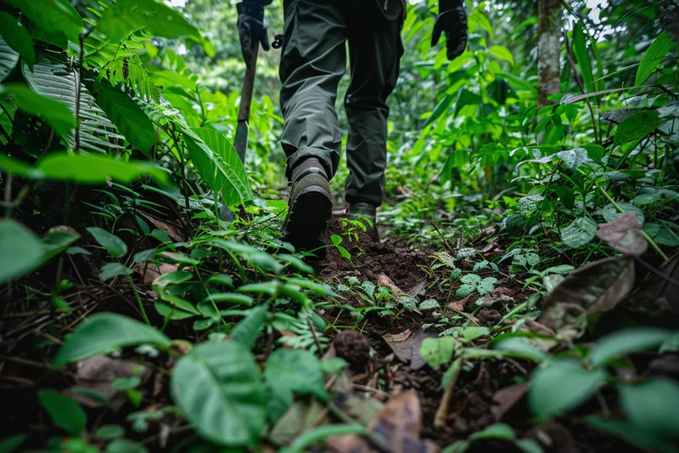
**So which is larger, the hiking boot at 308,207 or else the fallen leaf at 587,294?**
hiking boot

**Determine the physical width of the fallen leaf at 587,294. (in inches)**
3.1

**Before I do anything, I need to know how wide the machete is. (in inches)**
1.7

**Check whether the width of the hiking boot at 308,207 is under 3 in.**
No.

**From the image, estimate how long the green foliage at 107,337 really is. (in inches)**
5.1

